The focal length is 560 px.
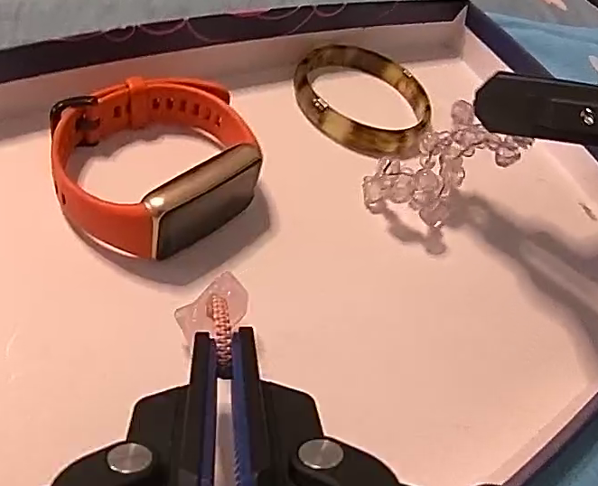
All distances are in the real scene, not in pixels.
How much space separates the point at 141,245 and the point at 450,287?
0.11 meters

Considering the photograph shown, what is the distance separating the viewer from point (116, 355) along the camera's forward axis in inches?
5.65

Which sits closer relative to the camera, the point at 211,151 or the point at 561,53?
the point at 211,151

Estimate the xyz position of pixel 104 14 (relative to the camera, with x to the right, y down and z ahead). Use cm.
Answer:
(-13.1, -15.6, 34.2)

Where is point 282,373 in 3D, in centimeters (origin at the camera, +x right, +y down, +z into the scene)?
(-0.4, 3.7, 15.5)

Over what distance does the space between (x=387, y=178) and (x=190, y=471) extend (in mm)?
144

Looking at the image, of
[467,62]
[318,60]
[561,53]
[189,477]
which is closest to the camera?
[189,477]

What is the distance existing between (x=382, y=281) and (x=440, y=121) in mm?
102

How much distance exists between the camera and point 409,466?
0.15 m

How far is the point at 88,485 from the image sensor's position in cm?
7.2

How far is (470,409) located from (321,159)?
0.349 ft

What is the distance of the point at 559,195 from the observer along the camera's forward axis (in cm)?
24.6

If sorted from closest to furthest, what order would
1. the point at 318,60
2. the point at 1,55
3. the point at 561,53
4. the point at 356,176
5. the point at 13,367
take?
the point at 13,367
the point at 1,55
the point at 356,176
the point at 318,60
the point at 561,53

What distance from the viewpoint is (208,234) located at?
17.4 centimetres

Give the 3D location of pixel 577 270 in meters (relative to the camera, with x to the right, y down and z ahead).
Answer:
(0.121, 0.013, 0.219)

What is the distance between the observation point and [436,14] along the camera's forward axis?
0.888ft

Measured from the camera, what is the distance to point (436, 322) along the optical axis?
0.18 meters

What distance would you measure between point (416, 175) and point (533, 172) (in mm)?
83

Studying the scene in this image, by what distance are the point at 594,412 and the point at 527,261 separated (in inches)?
3.25

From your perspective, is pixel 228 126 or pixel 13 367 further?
pixel 228 126

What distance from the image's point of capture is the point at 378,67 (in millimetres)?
253

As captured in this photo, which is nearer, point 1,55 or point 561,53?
point 1,55

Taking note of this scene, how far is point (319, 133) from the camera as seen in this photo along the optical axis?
21.9cm
